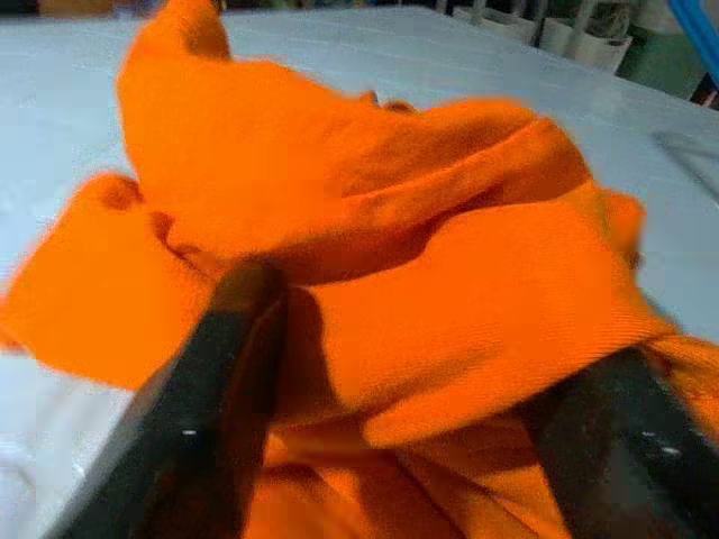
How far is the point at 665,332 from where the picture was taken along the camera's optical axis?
0.07 metres

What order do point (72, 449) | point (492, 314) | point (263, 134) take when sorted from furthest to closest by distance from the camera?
1. point (72, 449)
2. point (263, 134)
3. point (492, 314)

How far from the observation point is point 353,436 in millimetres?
89

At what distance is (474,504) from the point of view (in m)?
0.10

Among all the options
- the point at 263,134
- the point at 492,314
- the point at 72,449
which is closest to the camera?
the point at 492,314

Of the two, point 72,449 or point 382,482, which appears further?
point 72,449

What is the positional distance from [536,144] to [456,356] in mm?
51

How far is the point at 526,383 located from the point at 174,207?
9.0 cm

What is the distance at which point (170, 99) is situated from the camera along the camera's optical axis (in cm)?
11.2

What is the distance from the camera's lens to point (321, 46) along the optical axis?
20.70 inches

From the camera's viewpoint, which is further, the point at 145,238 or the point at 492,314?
the point at 145,238

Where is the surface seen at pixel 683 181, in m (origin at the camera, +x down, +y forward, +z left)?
(-0.072, 0.358, -0.256)

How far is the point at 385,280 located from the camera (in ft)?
0.31

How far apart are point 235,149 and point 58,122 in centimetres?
28.8

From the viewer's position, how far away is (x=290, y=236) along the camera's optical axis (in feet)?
0.32

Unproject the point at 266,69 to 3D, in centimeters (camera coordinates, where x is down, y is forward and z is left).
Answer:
(-4.6, 10.3, 2.2)

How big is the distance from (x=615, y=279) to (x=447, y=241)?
0.105 feet

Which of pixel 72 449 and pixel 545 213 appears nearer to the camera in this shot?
pixel 545 213

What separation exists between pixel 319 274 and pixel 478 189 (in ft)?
0.13

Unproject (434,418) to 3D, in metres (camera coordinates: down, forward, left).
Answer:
(0.025, 0.078, -0.012)

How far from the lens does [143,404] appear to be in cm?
6.1

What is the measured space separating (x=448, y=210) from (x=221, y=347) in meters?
0.06

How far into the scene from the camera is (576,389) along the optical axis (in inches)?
2.68
